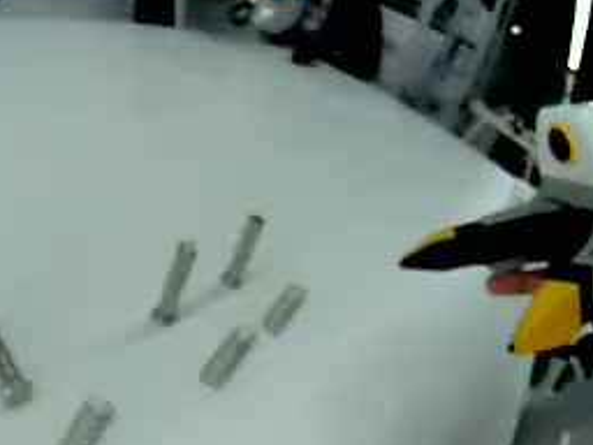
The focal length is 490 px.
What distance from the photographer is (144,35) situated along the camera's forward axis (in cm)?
112.5

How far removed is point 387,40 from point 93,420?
2.561 meters

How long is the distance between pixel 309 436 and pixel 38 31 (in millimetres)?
972

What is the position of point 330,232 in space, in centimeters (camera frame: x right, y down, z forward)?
(3.6, 1.0, 52.2)

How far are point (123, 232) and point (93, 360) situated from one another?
5.43 inches

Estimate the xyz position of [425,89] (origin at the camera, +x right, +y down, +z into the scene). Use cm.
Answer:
(80.9, -80.4, 284.4)

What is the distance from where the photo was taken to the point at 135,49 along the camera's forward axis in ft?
3.088

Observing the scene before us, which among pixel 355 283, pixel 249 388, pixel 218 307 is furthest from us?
pixel 355 283

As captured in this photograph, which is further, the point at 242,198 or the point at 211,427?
the point at 242,198

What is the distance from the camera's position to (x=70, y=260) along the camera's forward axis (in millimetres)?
312

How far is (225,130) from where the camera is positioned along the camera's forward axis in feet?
2.188

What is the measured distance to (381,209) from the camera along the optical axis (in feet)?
2.149

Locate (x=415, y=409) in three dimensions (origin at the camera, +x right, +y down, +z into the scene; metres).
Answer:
(0.095, 0.130, 0.341)

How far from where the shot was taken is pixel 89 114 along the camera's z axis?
551mm

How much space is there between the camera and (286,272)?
417 millimetres

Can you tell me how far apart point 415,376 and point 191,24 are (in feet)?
4.495

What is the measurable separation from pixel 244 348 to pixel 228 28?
1481 millimetres

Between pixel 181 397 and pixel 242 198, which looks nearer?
pixel 181 397

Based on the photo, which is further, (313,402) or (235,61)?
(235,61)

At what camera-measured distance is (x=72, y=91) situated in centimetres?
60.6

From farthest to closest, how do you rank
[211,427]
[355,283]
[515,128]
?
[515,128] > [355,283] > [211,427]

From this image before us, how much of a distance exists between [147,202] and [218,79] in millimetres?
582

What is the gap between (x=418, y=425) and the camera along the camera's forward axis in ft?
1.071
